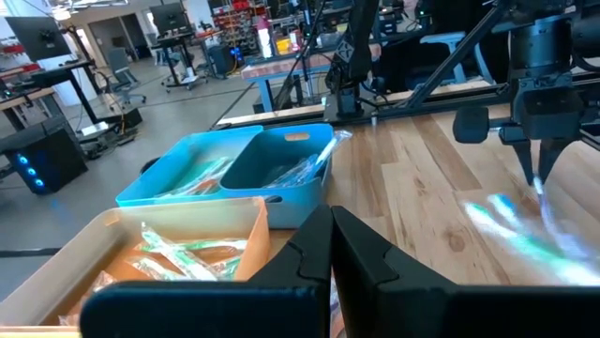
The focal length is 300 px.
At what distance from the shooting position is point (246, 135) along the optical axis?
0.649 m

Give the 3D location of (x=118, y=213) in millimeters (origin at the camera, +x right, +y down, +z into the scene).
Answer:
(-269, 62, 442)

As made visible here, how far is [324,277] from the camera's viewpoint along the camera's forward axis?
60mm

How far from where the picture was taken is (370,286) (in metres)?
0.061

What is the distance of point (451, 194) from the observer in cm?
42.8

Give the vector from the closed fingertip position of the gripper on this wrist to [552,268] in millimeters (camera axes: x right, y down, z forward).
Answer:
(238, 77, 188)

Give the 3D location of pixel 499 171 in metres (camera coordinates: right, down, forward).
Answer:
(0.297, 0.000, 0.453)

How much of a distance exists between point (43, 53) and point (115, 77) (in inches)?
71.05

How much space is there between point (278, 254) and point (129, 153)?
12.765ft

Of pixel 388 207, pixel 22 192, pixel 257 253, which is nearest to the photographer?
pixel 257 253

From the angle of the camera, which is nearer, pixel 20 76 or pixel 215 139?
pixel 215 139

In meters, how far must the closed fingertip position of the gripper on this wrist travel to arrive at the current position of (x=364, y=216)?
0.326

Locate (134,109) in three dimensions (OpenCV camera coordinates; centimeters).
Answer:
(-239.0, -88.5, 430.6)

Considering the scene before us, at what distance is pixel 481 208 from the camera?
1.282 feet

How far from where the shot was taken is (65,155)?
119.43 inches

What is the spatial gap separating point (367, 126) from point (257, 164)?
0.955 feet

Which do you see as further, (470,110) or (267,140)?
(267,140)

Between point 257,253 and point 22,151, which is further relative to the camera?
point 22,151

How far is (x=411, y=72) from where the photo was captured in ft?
5.897

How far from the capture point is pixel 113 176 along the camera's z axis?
2931 millimetres

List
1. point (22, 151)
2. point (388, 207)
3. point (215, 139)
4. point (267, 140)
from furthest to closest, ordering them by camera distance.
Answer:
1. point (22, 151)
2. point (215, 139)
3. point (267, 140)
4. point (388, 207)

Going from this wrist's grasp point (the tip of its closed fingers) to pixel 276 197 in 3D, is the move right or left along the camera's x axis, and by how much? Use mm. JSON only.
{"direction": "left", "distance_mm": 43}

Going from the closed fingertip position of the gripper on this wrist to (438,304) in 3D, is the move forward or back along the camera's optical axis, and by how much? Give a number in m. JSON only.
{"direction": "back", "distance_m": 0.072}

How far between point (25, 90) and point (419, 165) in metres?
4.240

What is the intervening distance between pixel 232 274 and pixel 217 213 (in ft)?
0.310

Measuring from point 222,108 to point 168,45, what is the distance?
190.2 centimetres

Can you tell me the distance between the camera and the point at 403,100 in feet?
2.287
